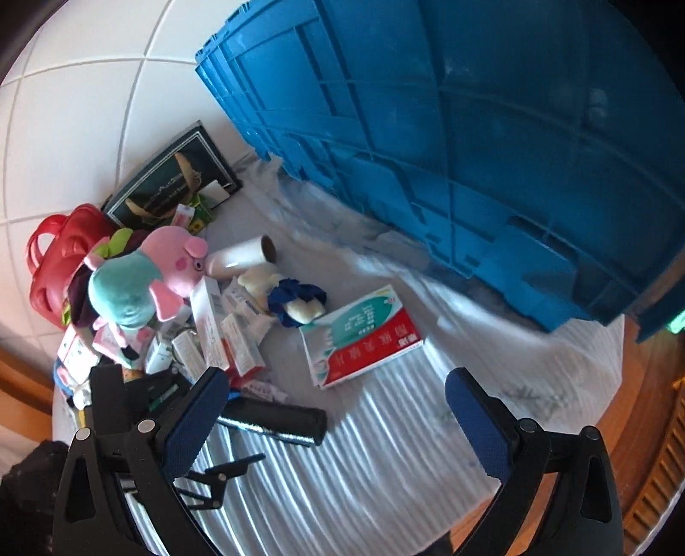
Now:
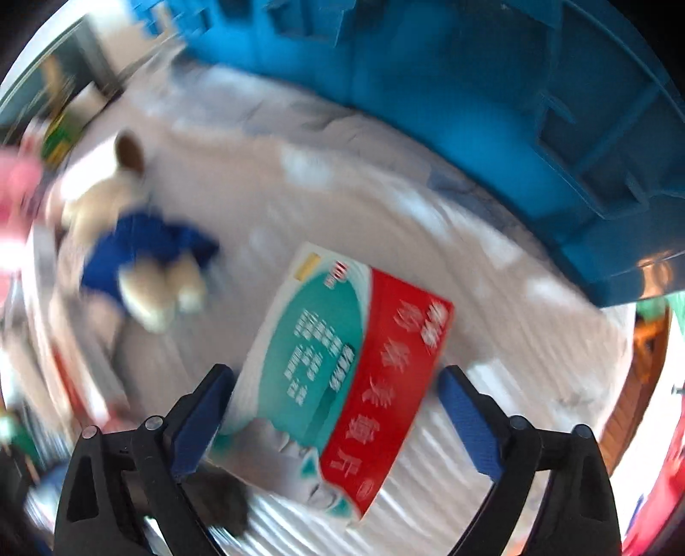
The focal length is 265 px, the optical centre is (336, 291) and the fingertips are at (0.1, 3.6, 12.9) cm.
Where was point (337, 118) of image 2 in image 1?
[382, 233]
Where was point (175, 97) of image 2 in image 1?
[287, 207]
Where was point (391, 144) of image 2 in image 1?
[409, 248]
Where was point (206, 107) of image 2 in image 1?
[309, 222]
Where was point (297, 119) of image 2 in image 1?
[362, 233]
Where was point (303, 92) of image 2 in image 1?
[364, 213]
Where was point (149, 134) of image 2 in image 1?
[274, 234]
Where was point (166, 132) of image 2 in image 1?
[287, 236]
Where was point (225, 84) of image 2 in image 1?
[318, 202]
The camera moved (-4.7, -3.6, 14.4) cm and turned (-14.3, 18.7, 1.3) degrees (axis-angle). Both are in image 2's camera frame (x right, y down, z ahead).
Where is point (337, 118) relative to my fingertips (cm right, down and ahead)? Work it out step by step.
Match in image 1: (382, 233)
Lens distortion: significant, but it mostly cancels in the depth
With the camera's turn undone = (382, 233) rotated by (14.3, -18.7, -1.3) degrees = (292, 158)
Parallax in x = 292 - 337 = -45 px
Pixels from centre = 292 - 336 = -44 px
Depth = (focal length · move right - pixels from centre · move ahead) / parallax = (265 · (-4.7) - (-44) · 14.4) / (-45) = (-1245.5 - (-633.6)) / (-45) = -611.9 / (-45) = 13.6 cm
Right of the camera ≈ 0.1 cm
Down from the camera ≈ -10.5 cm
From the fingertips = (right, down, depth) - fingertips = (0.1, -10.5, 13.6) - (0.1, 3.6, 12.9) = (0.0, -14.1, 0.7) cm
Would the fingertips close on that exact spot? no
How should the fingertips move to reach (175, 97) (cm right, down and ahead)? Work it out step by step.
Match in image 1: (287, 207)
Lens distortion: too large to triangulate
Estimated depth ≈ 15.8 cm
Right of the camera ≈ -14.8 cm
Down from the camera ≈ -17.8 cm
From the fingertips = (right, down, depth) - fingertips = (-14.8, -17.8, 15.8) - (0.1, 3.6, 12.9) = (-14.9, -21.4, 2.9) cm
Would the fingertips close on that exact spot? no
